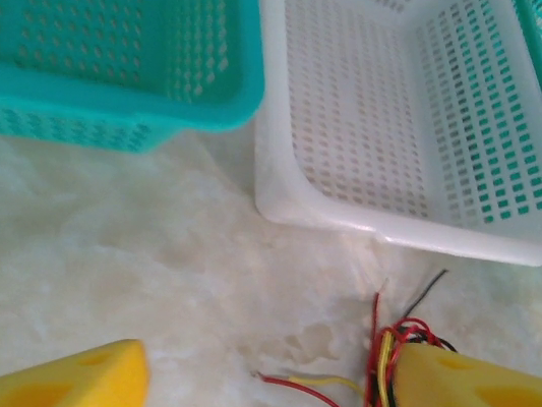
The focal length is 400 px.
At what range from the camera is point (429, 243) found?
0.247 m

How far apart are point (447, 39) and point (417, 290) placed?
28.4cm

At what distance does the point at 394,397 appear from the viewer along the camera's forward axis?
0.276 metres

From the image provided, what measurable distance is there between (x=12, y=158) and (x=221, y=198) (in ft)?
0.438

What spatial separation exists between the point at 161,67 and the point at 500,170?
12.00 inches

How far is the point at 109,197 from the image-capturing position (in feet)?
0.843

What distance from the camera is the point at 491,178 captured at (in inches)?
14.39

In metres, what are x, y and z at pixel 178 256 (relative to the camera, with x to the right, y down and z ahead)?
(-0.061, 0.035, 0.263)

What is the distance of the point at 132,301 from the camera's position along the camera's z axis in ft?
0.786

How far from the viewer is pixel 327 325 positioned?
294mm

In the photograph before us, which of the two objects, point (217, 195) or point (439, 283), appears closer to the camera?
point (217, 195)

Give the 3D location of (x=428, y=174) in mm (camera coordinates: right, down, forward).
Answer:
(158, -29, 401)

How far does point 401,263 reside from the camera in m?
0.350

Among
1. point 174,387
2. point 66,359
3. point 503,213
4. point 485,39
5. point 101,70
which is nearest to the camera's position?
point 66,359

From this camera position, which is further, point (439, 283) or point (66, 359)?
point (439, 283)

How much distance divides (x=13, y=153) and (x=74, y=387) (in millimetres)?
219

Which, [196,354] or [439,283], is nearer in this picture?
[196,354]

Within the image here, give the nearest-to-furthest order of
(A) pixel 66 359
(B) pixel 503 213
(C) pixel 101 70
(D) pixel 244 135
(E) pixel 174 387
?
1. (A) pixel 66 359
2. (E) pixel 174 387
3. (C) pixel 101 70
4. (D) pixel 244 135
5. (B) pixel 503 213

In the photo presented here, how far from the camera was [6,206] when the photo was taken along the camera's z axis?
228 mm

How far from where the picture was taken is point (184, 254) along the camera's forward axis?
10.43 inches

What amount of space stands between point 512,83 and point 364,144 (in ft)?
0.484

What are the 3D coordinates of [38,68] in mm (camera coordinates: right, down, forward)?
(-152, -88, 261)

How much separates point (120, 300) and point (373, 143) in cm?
26.1
